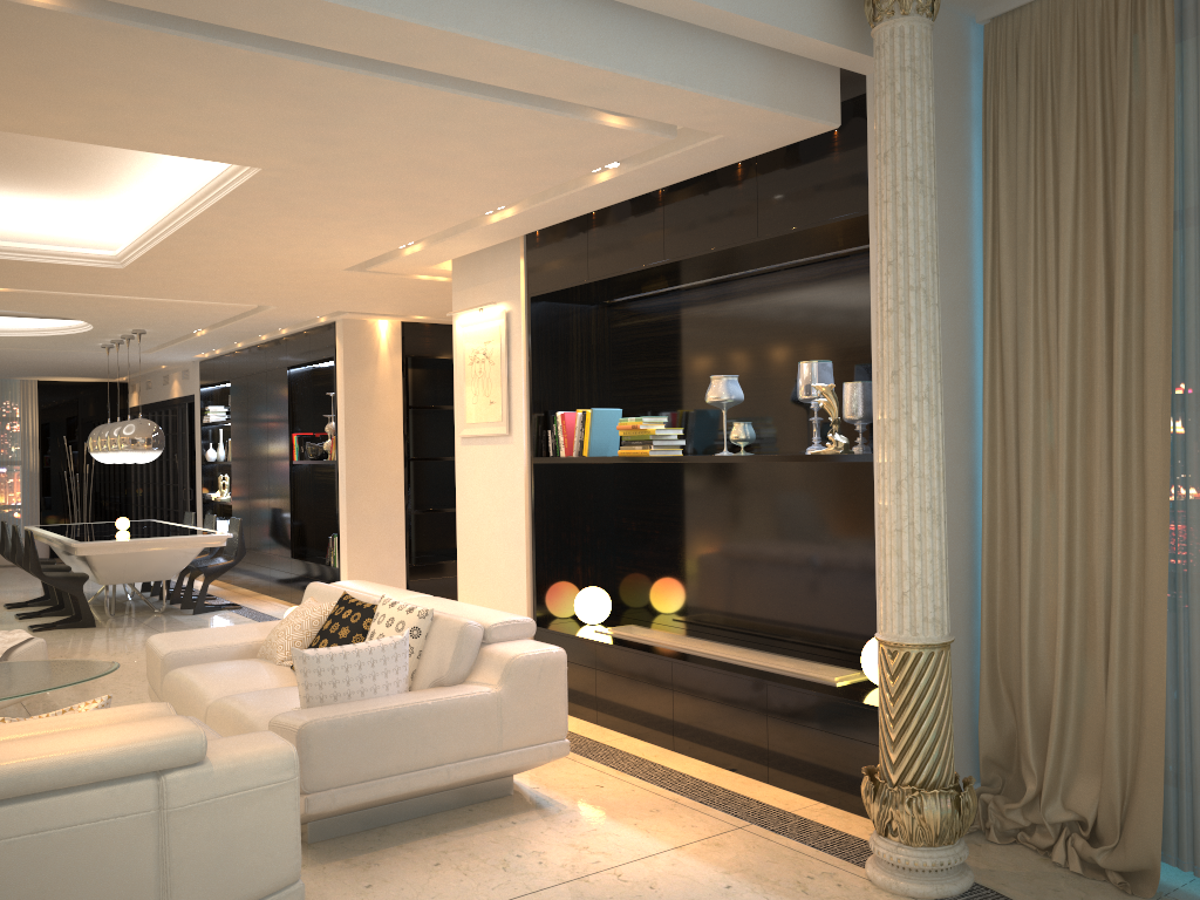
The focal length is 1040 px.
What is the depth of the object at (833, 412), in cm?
427.8
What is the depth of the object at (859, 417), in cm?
445.7
